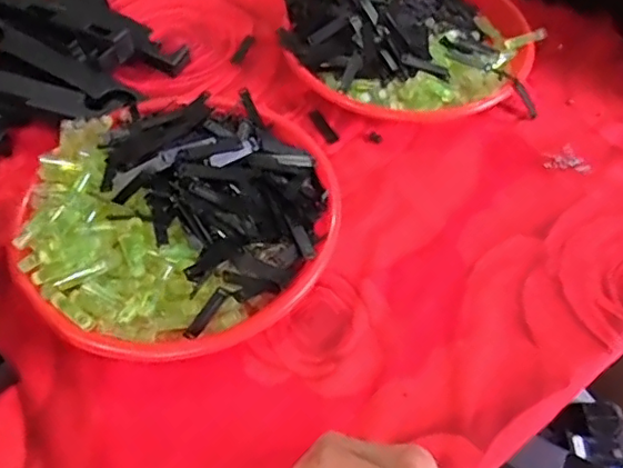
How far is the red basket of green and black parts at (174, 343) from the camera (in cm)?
49.6
